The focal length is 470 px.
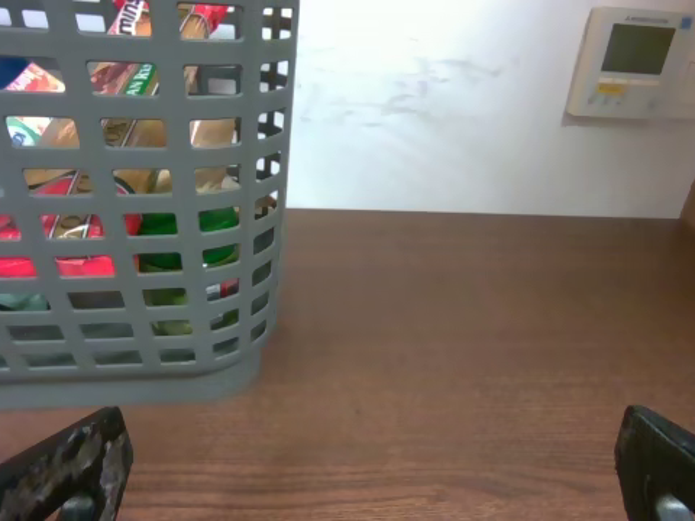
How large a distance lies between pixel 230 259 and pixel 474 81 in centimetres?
41.6

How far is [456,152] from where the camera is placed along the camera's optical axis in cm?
59.5

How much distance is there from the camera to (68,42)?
0.606ft

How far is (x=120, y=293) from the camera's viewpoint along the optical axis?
0.839 feet

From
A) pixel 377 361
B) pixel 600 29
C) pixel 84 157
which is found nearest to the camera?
pixel 84 157

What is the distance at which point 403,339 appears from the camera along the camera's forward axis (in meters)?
0.395

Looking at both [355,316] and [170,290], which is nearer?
[170,290]

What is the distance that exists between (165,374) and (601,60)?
1.870ft

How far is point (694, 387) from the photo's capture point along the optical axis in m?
0.353

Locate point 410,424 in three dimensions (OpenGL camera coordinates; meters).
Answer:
(0.043, -0.111, -0.315)

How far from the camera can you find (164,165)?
0.718 feet

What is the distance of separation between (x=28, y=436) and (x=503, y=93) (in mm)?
561

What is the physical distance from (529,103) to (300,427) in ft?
1.555

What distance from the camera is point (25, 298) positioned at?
261mm

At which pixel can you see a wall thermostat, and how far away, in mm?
(634, 62), 539 mm

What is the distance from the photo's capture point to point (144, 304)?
0.859 ft

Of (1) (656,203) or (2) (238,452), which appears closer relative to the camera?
(2) (238,452)

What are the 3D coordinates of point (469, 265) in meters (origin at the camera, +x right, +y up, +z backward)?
(0.136, -0.006, -0.512)
